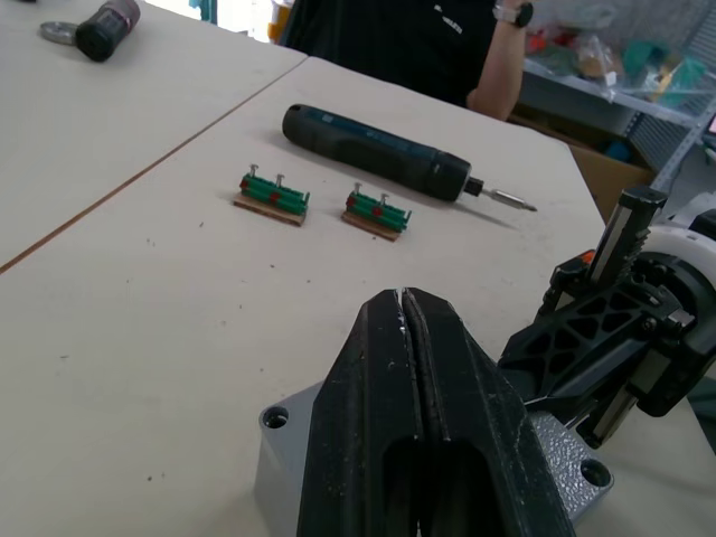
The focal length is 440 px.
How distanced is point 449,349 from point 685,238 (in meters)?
0.16

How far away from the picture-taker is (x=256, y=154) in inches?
14.12

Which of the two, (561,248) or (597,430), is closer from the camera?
(597,430)

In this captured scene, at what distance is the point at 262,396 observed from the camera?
194 mm

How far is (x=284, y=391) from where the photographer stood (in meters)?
0.20

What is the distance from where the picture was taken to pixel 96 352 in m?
0.19

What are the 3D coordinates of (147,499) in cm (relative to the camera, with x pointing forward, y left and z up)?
(15.2, 7.4, -8.2)

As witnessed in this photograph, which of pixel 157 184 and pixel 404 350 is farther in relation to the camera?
pixel 157 184

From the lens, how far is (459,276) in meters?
0.31

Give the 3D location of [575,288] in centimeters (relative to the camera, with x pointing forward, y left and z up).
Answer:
(17.7, -8.8, -0.9)

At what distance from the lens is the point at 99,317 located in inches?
7.96

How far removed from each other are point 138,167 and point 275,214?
0.10 metres

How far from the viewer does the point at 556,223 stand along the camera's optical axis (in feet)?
1.36

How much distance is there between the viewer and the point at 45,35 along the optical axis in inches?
16.68

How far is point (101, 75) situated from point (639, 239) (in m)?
0.44

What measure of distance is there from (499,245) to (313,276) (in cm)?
16.8

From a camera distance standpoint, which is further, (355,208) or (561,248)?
(561,248)
